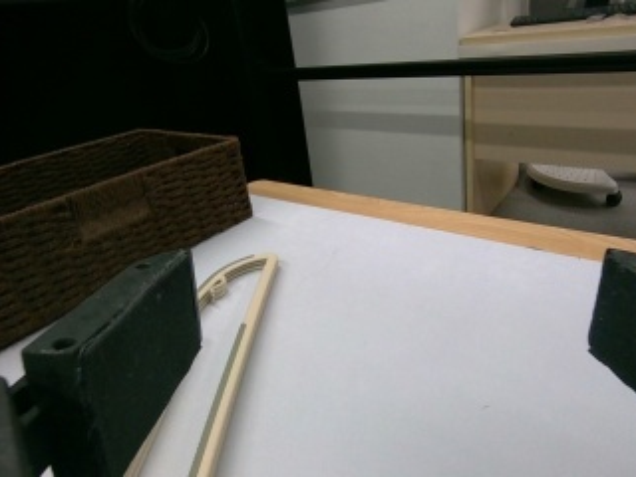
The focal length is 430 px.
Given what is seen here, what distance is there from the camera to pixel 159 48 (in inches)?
48.52

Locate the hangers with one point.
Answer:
(245, 338)

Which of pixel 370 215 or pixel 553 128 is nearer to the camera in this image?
pixel 370 215

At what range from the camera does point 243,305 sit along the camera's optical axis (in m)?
0.452

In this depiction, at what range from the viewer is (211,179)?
1.922 ft

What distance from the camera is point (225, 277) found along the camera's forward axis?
494 millimetres

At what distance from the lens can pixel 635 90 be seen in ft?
3.715

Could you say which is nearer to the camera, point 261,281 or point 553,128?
point 261,281

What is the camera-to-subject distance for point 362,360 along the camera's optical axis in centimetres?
34.9

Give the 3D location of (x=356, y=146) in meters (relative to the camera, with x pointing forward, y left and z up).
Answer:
(1.770, -0.163, 0.380)

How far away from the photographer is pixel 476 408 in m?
0.289

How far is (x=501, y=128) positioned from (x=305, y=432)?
4.567 ft

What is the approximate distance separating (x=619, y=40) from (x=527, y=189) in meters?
0.910

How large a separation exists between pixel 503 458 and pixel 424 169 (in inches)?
58.11

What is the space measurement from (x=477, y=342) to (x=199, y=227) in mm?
391

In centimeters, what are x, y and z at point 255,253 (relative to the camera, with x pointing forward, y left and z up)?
(55.0, 7.7, -1.9)

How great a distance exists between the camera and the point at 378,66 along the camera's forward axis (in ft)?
4.153

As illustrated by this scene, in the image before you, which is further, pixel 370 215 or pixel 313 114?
pixel 313 114
